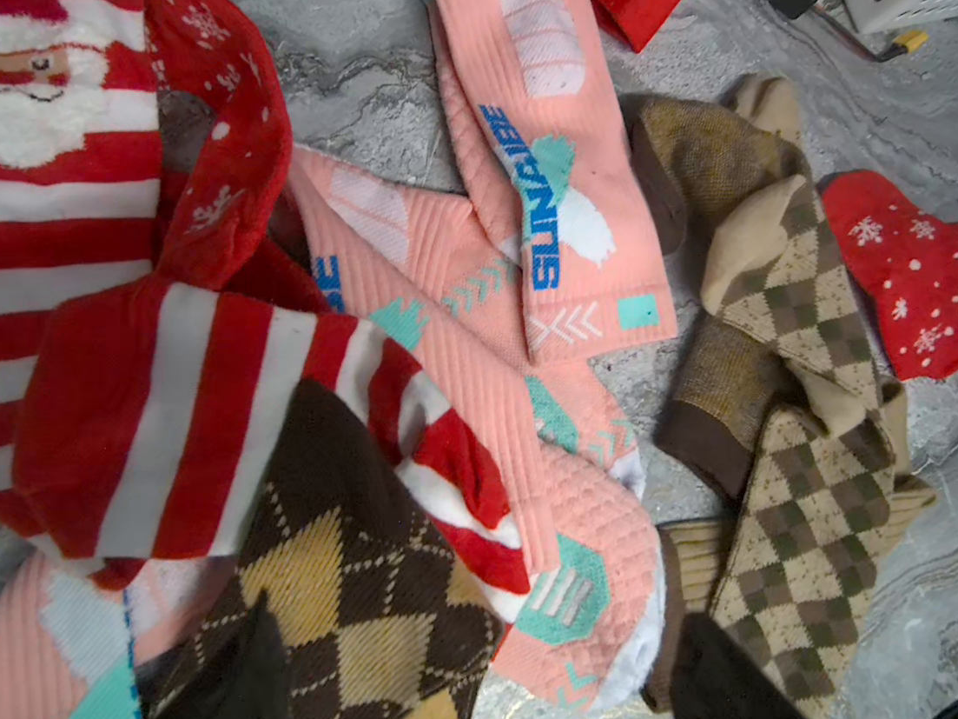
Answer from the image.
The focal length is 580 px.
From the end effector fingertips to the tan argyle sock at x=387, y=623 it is 4 inches.
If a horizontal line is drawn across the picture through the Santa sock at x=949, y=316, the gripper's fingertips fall below it.
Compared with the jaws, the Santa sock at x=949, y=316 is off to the right.
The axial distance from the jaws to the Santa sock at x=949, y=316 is 10 inches.
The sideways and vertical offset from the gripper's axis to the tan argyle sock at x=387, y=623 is 1 inch left and 3 inches down.
